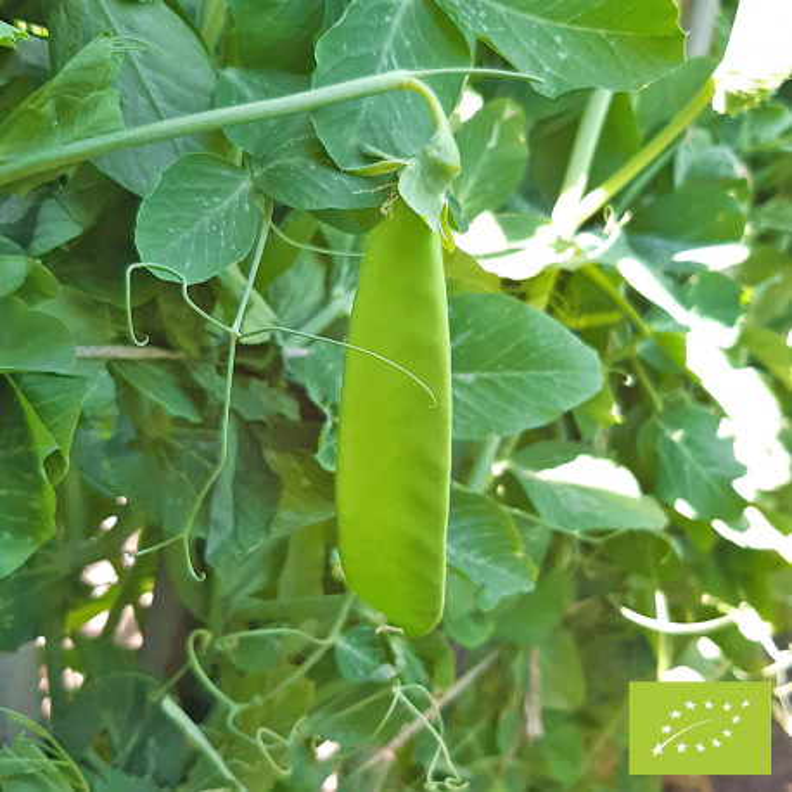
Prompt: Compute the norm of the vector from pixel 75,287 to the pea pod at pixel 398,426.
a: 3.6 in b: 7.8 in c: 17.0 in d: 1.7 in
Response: a

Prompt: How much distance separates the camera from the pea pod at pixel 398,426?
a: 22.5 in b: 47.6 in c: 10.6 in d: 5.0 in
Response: c

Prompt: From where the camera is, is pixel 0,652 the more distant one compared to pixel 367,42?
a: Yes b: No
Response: a

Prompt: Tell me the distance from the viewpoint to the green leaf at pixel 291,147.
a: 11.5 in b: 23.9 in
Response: a

